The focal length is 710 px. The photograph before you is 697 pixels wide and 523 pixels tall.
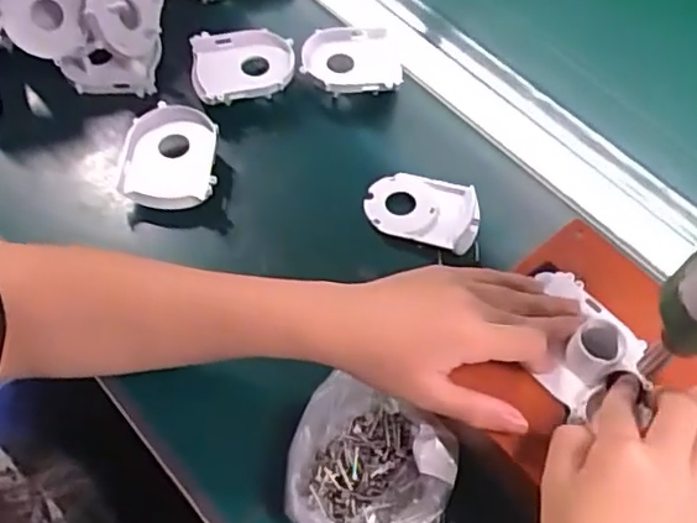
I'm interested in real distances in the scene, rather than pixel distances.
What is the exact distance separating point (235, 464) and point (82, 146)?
0.904 ft

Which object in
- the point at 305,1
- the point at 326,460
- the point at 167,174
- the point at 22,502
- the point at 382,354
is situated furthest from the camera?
the point at 305,1

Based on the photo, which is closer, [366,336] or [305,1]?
[366,336]

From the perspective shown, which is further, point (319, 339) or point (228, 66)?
point (228, 66)

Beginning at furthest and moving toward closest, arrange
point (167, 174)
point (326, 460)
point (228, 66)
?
point (228, 66)
point (167, 174)
point (326, 460)

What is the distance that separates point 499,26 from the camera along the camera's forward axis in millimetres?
1061

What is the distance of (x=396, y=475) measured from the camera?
43.0 cm

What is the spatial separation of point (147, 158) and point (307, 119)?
0.131m

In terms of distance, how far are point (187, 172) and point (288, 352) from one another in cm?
19.3

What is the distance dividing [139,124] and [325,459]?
281mm

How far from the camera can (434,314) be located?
1.224ft

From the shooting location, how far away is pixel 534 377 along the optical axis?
0.397 m

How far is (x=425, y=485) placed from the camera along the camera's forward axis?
1.353 feet

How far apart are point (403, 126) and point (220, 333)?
263 mm

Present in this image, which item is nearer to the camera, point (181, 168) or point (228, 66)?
point (181, 168)

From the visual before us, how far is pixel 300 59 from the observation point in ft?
1.880

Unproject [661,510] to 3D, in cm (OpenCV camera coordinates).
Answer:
(13.3, 10.6, 30.4)

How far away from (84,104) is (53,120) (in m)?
0.030

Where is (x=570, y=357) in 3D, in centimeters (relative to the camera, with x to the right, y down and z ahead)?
(12.6, 5.5, 40.6)

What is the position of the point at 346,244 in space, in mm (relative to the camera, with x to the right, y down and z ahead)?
(-1, -13, 521)

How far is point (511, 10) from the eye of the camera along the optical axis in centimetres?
102.3

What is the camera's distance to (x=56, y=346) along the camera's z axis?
39.8 centimetres

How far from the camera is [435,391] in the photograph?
1.227ft
